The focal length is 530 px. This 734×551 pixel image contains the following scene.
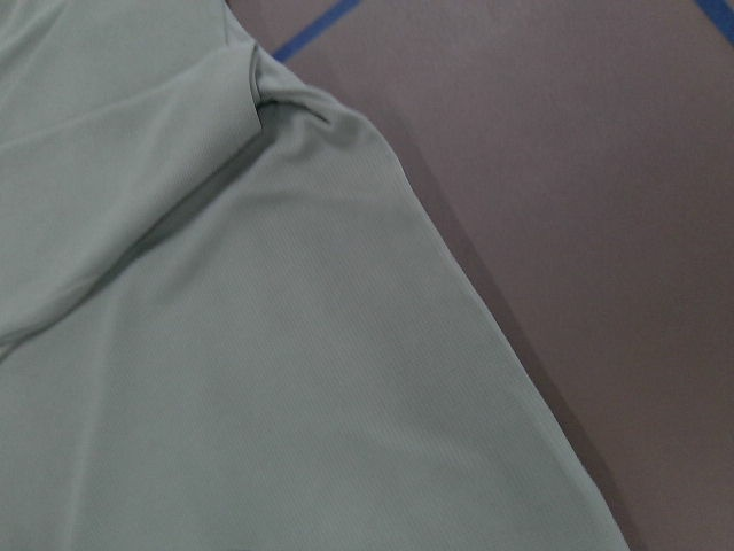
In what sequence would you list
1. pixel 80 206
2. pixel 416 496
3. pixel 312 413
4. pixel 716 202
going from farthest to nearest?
pixel 80 206 → pixel 312 413 → pixel 416 496 → pixel 716 202

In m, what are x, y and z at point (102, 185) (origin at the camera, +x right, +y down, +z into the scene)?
(-0.181, -0.060, 0.361)

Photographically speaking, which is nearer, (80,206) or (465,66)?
(465,66)

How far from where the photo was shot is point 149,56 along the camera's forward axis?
1.174 ft

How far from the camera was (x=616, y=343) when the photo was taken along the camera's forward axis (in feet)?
0.829

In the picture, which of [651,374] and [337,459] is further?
[337,459]

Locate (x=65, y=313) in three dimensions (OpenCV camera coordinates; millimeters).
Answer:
(-207, 28, 363)

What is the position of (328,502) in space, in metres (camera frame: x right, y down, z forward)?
(-0.022, 0.125, 0.291)

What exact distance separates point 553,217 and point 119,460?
0.301 meters

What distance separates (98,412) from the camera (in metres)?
0.349

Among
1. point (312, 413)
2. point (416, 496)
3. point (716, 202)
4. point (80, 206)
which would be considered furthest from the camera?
point (80, 206)

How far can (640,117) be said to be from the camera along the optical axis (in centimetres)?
25.8

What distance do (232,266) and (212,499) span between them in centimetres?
13.9

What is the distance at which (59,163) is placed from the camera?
0.379 meters

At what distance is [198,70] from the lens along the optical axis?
0.330 meters

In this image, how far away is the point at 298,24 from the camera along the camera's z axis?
1.071 feet

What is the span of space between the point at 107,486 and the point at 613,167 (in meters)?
0.354

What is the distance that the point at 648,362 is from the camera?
0.248 metres

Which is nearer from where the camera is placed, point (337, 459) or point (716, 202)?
point (716, 202)

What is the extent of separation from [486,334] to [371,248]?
78mm

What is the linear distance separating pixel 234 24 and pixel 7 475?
0.345 metres

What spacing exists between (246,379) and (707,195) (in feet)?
0.850

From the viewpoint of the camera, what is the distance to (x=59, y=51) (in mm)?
389
